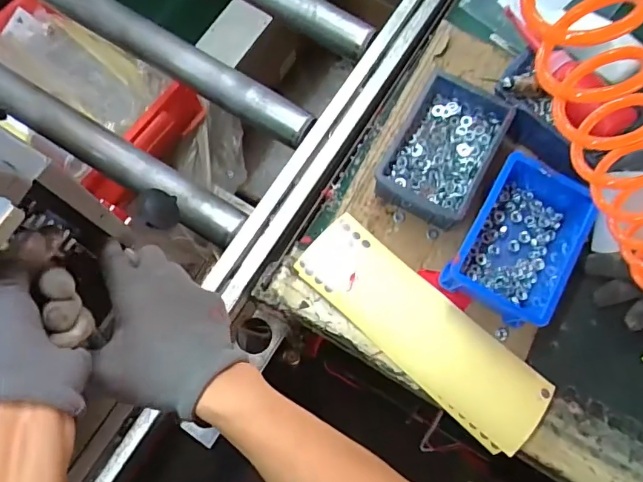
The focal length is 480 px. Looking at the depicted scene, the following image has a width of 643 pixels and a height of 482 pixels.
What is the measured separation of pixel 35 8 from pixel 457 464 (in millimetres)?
1293

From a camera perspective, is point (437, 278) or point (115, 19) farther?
point (115, 19)

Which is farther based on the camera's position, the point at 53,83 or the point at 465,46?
the point at 53,83

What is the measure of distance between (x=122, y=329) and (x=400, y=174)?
0.964 ft

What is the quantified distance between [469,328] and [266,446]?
236mm

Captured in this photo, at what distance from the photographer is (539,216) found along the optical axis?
0.50 m

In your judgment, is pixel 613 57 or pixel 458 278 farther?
pixel 458 278

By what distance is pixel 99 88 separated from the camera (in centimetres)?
75.9

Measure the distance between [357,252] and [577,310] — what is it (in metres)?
0.23

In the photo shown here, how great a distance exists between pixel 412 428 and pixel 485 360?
0.45 m

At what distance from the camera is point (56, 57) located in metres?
0.81

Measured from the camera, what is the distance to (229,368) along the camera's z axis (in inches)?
13.57

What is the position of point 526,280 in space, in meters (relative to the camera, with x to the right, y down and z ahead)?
(0.204, 0.039, 0.481)

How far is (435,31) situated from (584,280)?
1.080 ft

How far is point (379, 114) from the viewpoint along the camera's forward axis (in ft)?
1.78

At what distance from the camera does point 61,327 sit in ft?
0.94

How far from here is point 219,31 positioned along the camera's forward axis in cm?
86.1

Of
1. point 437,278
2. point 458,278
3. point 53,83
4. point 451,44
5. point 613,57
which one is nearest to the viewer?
point 613,57

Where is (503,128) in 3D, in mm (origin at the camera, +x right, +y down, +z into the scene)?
(183, -114, 486)

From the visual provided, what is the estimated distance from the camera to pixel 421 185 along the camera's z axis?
48.4 centimetres

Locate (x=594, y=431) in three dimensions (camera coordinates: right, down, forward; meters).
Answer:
(0.261, 0.182, 0.463)

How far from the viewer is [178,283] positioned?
0.37 m

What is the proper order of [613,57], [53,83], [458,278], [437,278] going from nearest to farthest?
[613,57], [458,278], [437,278], [53,83]
